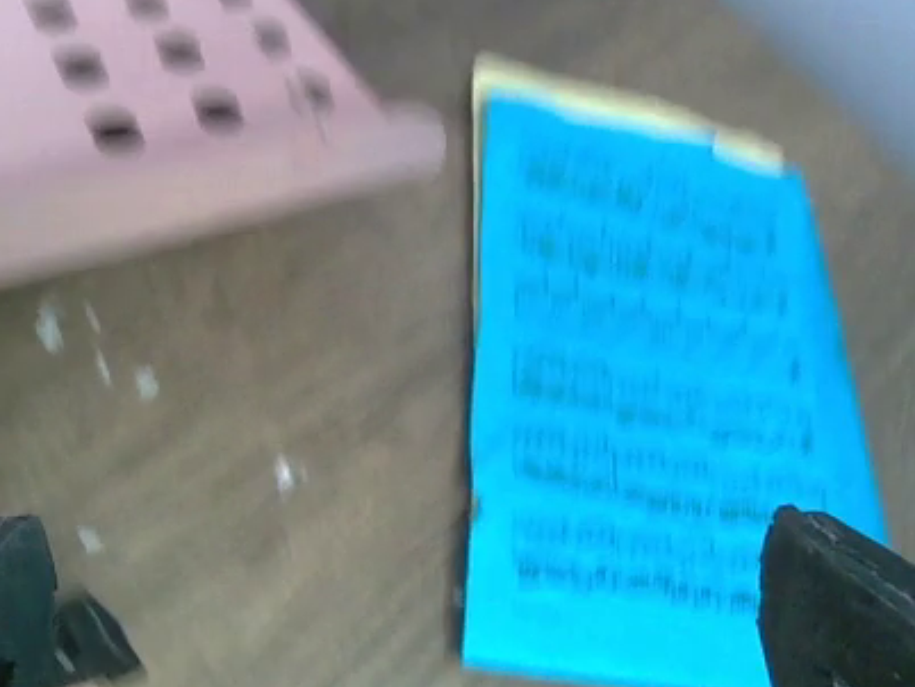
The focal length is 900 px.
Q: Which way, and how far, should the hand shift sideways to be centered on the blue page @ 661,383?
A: right: 12.8 centimetres
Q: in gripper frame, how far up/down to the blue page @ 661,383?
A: down: 17.7 centimetres
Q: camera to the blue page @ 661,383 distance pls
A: around 44.0 centimetres
